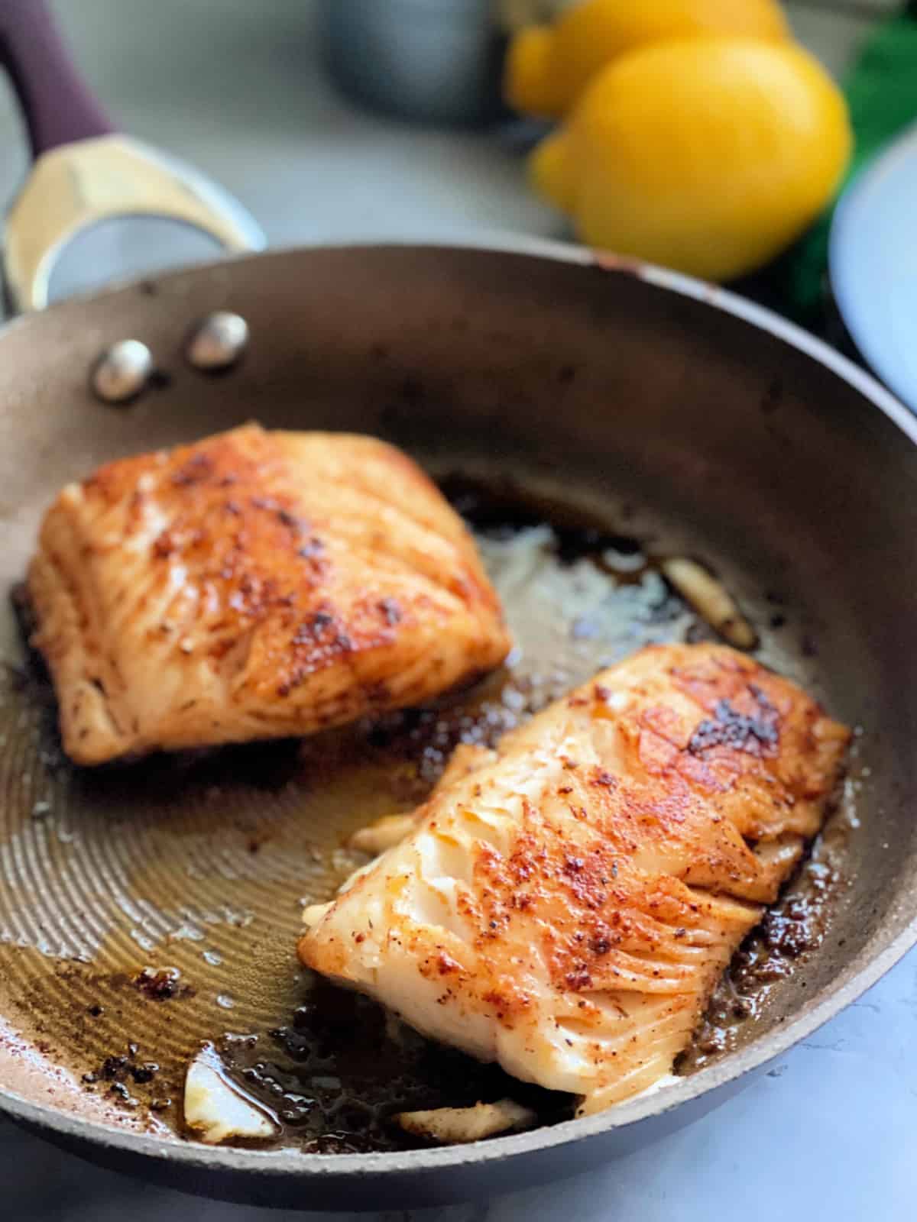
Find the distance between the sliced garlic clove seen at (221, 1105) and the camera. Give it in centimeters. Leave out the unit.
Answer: 35
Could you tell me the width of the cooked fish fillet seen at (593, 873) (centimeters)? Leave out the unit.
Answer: 6
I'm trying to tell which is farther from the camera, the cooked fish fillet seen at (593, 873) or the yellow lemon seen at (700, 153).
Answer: yellow lemon
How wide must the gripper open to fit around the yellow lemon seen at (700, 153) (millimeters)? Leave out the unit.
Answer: 63
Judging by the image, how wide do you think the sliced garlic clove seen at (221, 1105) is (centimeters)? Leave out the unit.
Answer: 1
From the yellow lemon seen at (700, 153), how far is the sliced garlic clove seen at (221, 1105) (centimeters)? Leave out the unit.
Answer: 27
